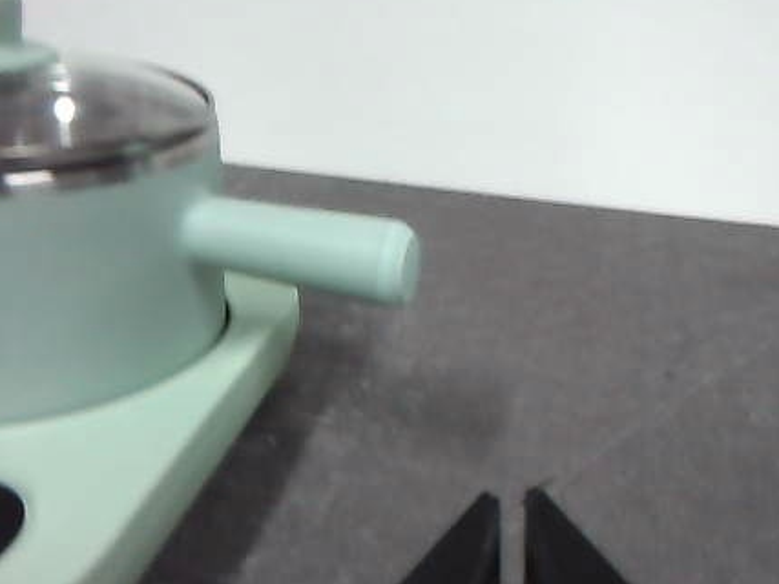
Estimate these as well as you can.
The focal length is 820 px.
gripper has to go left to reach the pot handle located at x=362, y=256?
Yes
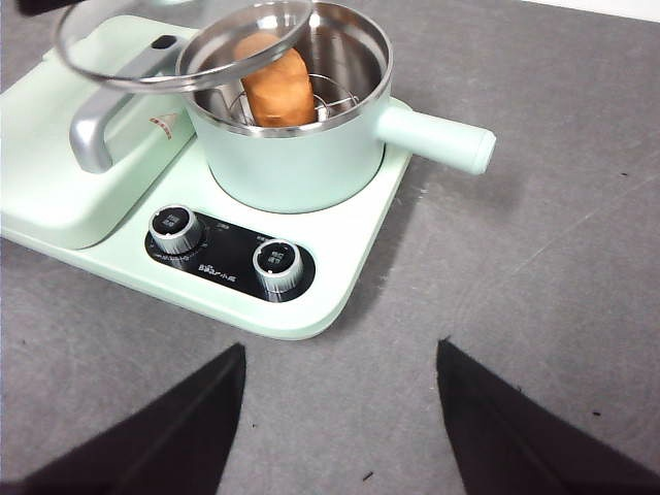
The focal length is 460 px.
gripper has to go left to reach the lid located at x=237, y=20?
Yes
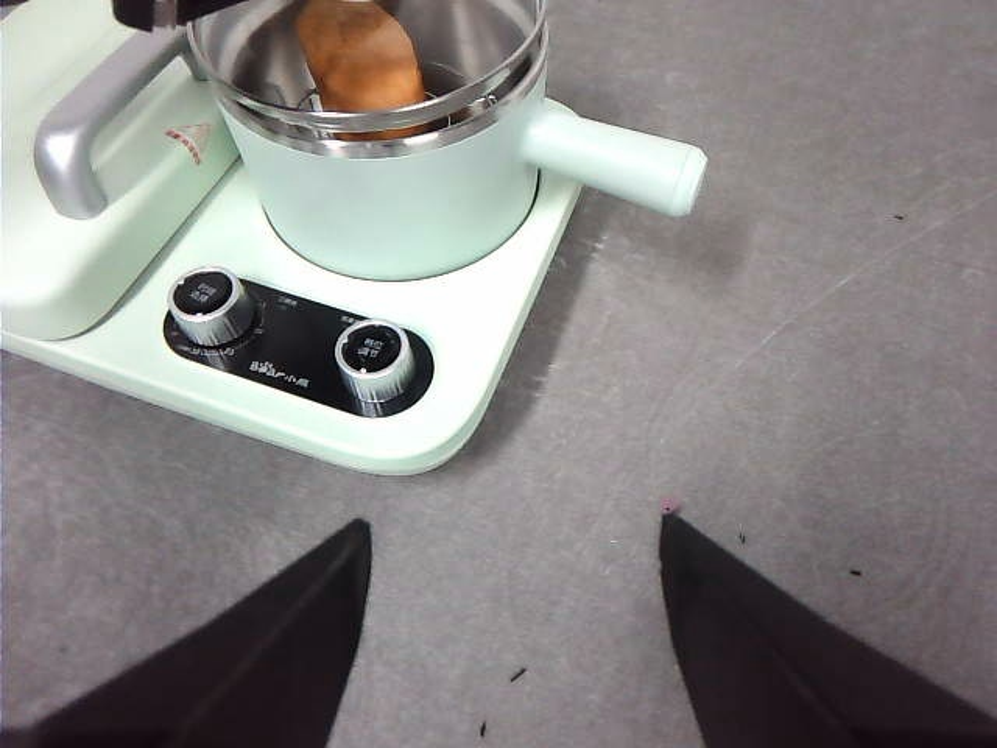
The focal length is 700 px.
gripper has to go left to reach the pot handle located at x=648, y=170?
No
